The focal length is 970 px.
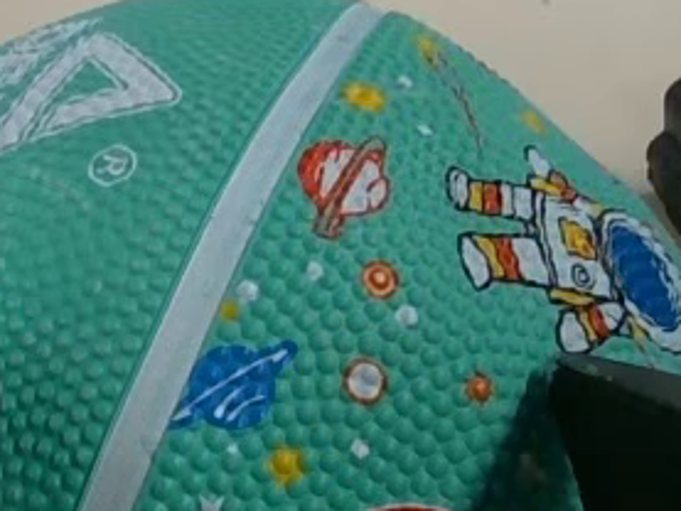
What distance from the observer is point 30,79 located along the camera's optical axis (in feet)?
0.423

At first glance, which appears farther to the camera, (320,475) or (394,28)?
(394,28)

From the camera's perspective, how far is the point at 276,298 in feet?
0.328

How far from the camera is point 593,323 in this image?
0.379 ft

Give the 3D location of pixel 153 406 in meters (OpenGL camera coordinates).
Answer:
(-0.019, -0.015, -0.095)

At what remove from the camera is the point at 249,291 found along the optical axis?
10.0 cm

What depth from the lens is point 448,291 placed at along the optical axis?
0.107m

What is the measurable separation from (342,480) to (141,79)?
0.187 ft

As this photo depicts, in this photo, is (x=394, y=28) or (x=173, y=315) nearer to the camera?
(x=173, y=315)

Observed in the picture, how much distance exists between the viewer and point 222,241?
0.335ft

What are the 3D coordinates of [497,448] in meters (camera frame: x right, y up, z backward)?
(0.016, -0.020, -0.102)

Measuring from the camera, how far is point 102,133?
115mm

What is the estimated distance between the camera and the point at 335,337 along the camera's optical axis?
100 mm

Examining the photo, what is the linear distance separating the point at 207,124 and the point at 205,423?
37 millimetres

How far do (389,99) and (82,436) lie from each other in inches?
2.15

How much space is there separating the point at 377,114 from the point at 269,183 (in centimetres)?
1.8

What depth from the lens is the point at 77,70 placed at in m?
0.127

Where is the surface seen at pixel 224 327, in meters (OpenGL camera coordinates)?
(-0.012, -0.007, -0.098)

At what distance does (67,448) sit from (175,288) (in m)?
0.020

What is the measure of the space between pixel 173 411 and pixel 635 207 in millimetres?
75
